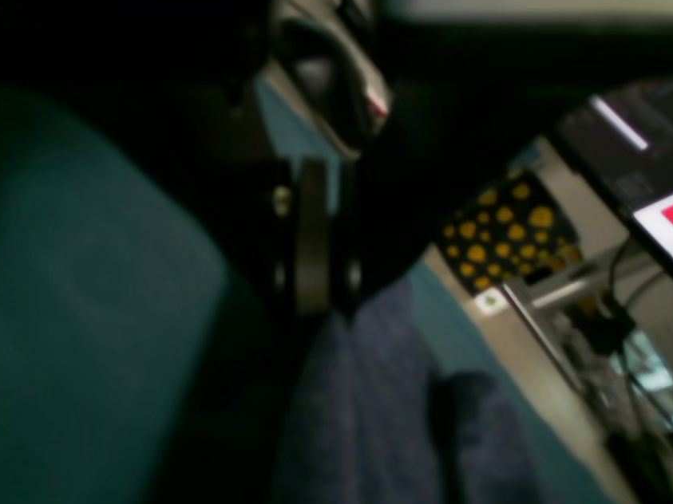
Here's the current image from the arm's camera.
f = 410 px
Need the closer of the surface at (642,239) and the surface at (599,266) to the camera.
The surface at (642,239).
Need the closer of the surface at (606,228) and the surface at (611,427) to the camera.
The surface at (611,427).
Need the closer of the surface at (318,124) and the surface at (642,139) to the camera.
The surface at (318,124).
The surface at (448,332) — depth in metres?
0.24 m.
